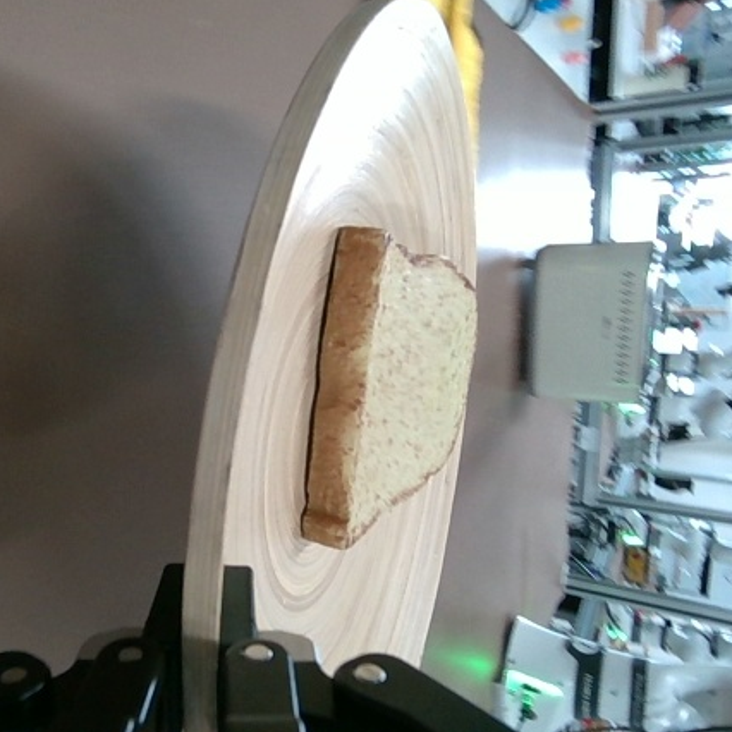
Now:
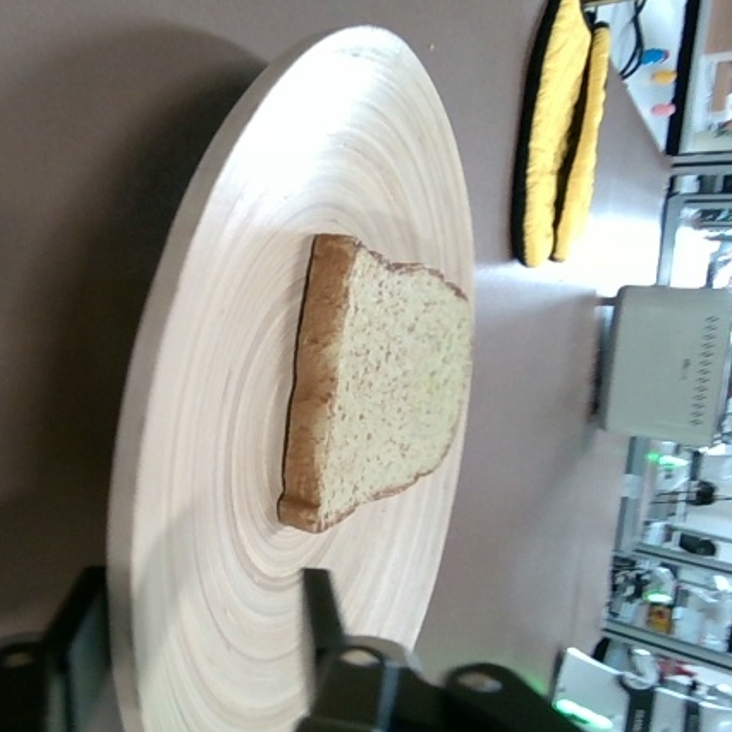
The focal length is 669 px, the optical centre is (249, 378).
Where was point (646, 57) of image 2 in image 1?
[545, 5]
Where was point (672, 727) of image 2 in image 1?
[620, 688]
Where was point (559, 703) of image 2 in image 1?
[509, 675]
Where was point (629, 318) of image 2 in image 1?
[549, 280]
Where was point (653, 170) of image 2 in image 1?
[571, 121]
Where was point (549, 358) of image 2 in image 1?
hidden
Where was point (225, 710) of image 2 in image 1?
out of view
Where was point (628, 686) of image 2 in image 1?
[576, 651]
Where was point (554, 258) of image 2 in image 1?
hidden
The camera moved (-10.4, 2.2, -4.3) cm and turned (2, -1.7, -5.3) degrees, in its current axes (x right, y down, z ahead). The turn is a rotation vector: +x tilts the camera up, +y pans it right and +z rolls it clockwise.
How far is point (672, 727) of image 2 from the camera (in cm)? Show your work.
In image 1: (620, 688)
Lens distortion: small
Corrected for the turn = (620, 688) rotated by (-2, 1.7, 5.3) degrees = (621, 758)
Shift in x = 621 − 672 = -51 px
Pixels from centre = 621 − 249 = 372 px
Depth = (focal length × move right − pixels from centre × move ahead) / shift = (669 × (-10.4) − 372 × (-4.3)) / (-51) = (-6957.6 − (-1599.6)) / (-51) = -5358 / (-51) = 105.1 cm
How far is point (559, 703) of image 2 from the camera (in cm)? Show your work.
In image 1: (509, 675)
Lens distortion: small
Corrected for the turn = (509, 675) rotated by (-2, 1.7, 5.3) degrees = (506, 732)
Shift in x = 506 − 559 = -53 px
Pixels from centre = 506 − 249 = 257 px
Depth = (focal length × move right − pixels from centre × move ahead) / shift = (669 × (-10.4) − 257 × (-4.3)) / (-53) = (-6957.6 − (-1105.1)) / (-53) = -5852.5 / (-53) = 110.4 cm
